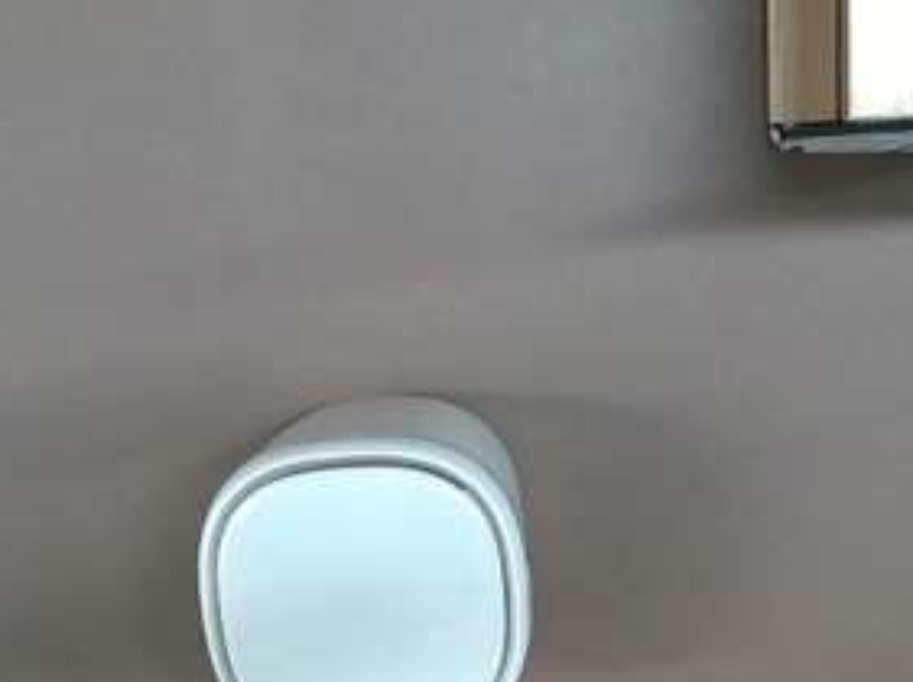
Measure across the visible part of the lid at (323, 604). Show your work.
Physical size ≈ 12.7 cm
Endpoints: (206, 604), (518, 604)
Size in the image = 518 - 206 = 312 px
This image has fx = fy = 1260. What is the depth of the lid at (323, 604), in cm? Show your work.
Depth = focal length · physical size / size in the image = 1260 · 12.7 / 312 = 51.3 cm
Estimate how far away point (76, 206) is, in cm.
59.8
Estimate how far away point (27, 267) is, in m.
0.605
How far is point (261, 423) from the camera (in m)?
0.621
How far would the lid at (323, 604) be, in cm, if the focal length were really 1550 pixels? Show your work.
Depth = focal length · physical size / size in the image = 1550 · 12.7 / 312 = 63.1 cm
